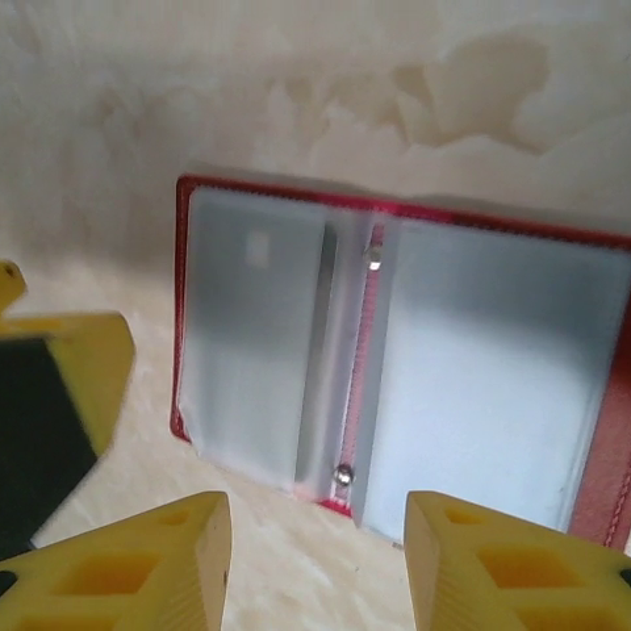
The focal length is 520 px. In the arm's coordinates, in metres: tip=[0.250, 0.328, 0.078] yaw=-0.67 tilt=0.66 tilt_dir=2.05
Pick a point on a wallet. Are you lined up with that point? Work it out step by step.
Wallet: at (376, 349)
Going straight down, the gripper lands at: (444, 413)
Gap right in the picture ~ -0.023 m
Gap up in the picture ~ 0.013 m
Picture right, in the arm's axes = (cos(yaw), sin(yaw)) = (cos(-0.67), sin(-0.67)) = (0.784, -0.621)
Picture up, in the arm's axes = (-sin(yaw), cos(yaw)) = (0.621, 0.784)
Move = gap right * picture right + gap up * picture up = -0.023 * (0.784, -0.621) + 0.013 * (0.621, 0.784) = (-0.010, 0.024) m
Target = tip + move = (0.250, 0.328) + (-0.010, 0.024) = (0.240, 0.352) m
Distance to move = sqrt((-0.010)**2 + 0.024**2) = 0.026 m
Lined up (within 0.02 m)? 0.026 >= 0.02, so no
